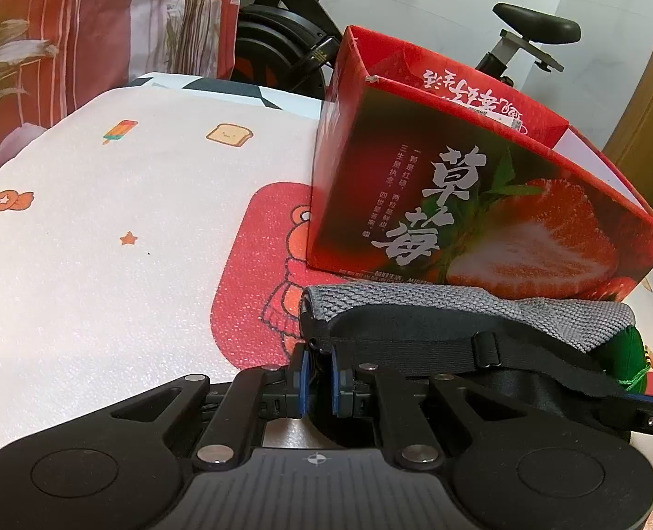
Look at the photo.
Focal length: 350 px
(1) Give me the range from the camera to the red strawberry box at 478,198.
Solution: approx. 7.0 inches
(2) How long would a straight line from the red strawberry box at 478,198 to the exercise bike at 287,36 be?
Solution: approx. 30.6 inches
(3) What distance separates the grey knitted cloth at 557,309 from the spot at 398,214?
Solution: approx. 6.1 inches
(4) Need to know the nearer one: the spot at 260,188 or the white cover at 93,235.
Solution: the white cover at 93,235
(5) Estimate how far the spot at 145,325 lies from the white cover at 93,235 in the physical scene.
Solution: approx. 3.3 inches
